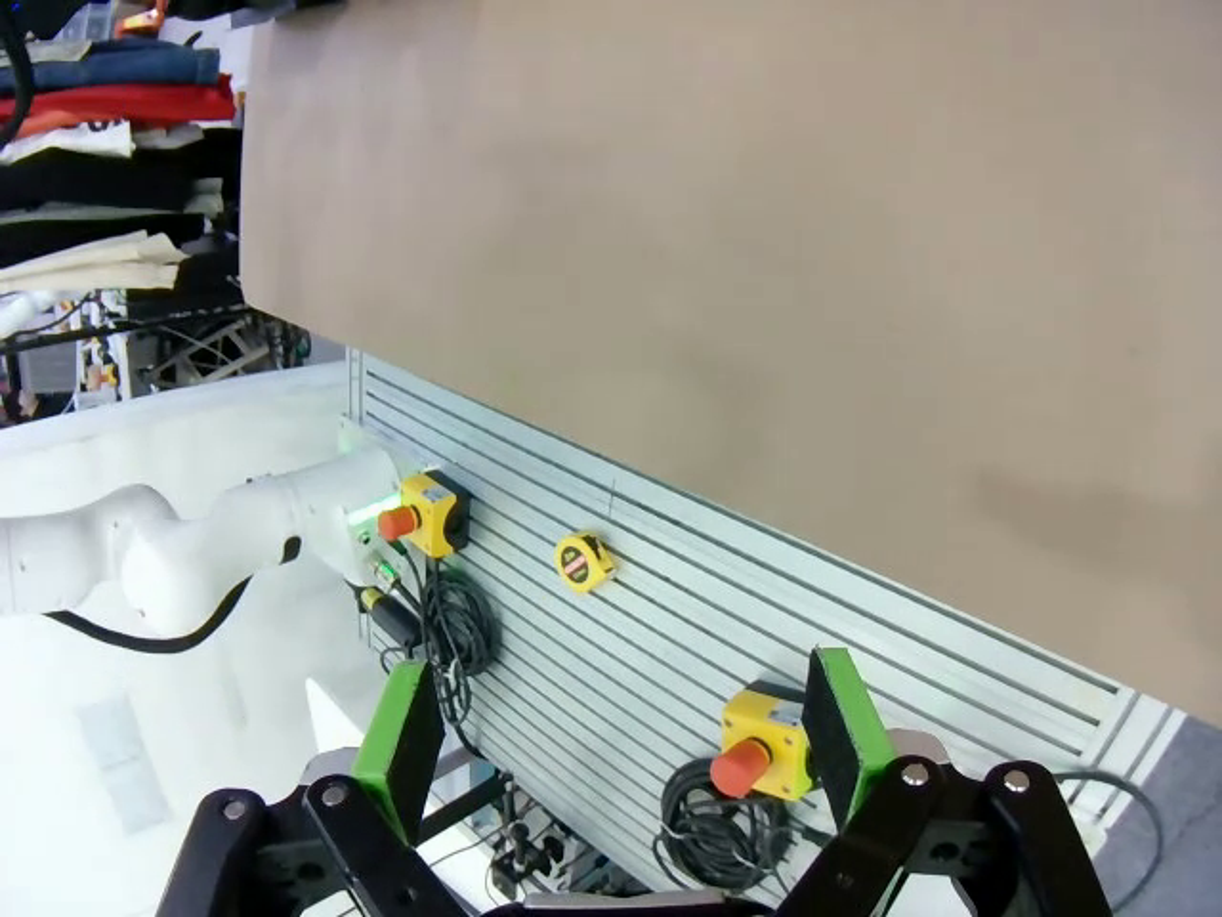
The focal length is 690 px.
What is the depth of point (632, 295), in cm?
42.0
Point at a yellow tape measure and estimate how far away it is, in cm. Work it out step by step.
Position in the image: (583, 558)
Edge pixels: (567, 537), (598, 583)
Apparent size = sqrt((598 - 567)^2 + (583 - 537)^2) = 55 px
True size: about 5.5 cm
Depth = focal length * true size / apparent size = 690 * 5.5 / 55 = 69.0 cm
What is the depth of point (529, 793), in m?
0.920
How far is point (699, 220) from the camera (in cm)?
37.5
